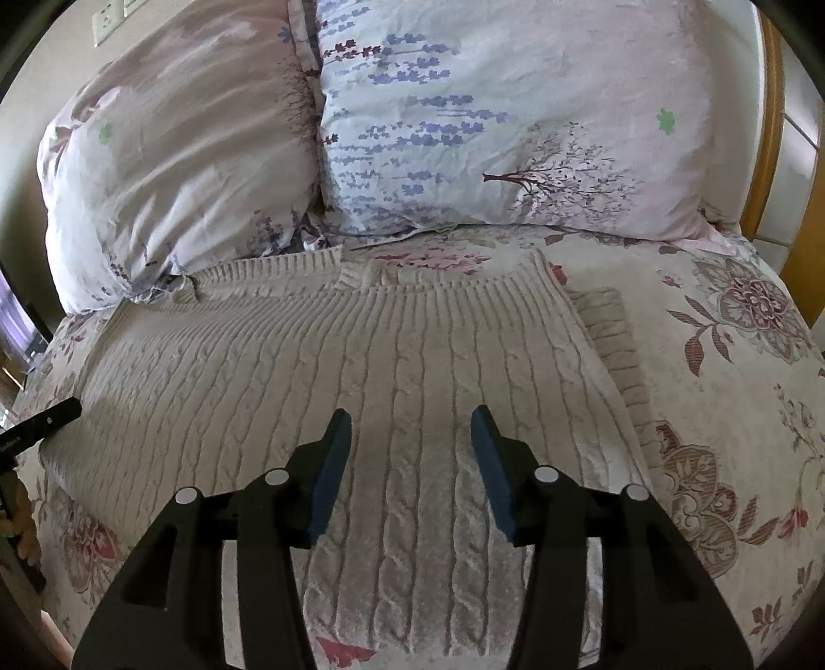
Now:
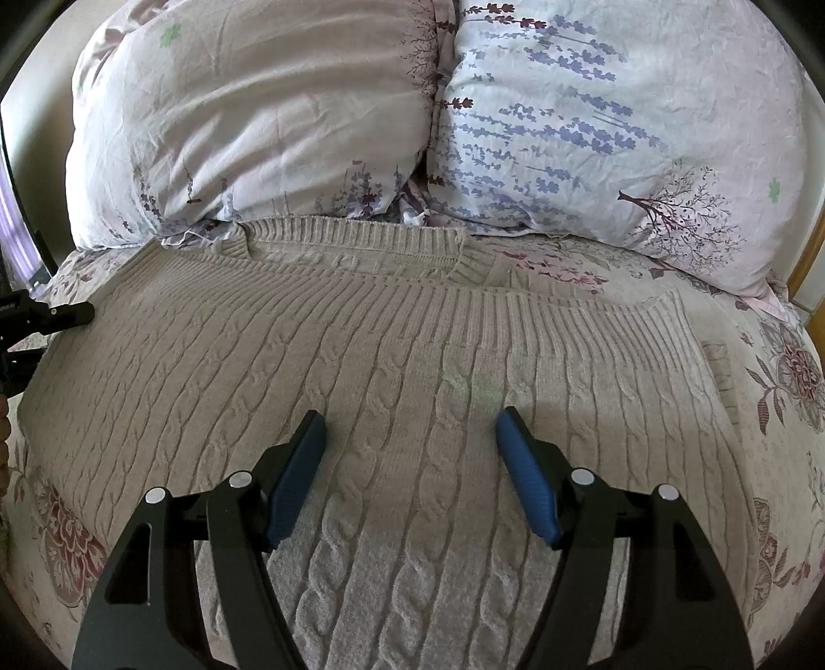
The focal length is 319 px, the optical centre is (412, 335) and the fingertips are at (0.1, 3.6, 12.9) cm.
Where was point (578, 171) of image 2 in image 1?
[437, 168]
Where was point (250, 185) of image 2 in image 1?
[187, 244]
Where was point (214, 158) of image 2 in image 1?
[158, 228]
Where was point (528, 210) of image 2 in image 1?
[403, 214]
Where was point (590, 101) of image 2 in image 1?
[430, 103]
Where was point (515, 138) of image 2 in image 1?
[376, 157]
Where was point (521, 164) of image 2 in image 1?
[386, 177]
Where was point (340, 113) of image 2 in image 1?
[239, 174]
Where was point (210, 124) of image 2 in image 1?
[150, 201]
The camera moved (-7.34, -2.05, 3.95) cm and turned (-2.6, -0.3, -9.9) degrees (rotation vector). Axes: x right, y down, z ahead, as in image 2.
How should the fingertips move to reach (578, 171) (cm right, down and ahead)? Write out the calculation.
In image 1: (437, 168)
Lens distortion: too large to triangulate
Depth ≈ 18.2 cm
Right of the camera ≈ 11.8 cm
Down from the camera ≈ -11.6 cm
Offset = (right, down, depth) − fingertips = (11.8, -11.6, 18.2) − (0.1, 3.6, 12.9) = (11.7, -15.2, 5.3) cm
Between the fingers? no
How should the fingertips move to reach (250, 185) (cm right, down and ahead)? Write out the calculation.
In image 1: (187, 244)
Lens distortion: too large to triangulate
Depth ≈ 19.6 cm
Right of the camera ≈ -12.1 cm
Down from the camera ≈ -11.2 cm
Offset = (right, down, depth) − fingertips = (-12.1, -11.2, 19.6) − (0.1, 3.6, 12.9) = (-12.2, -14.8, 6.7) cm
Between the fingers? no
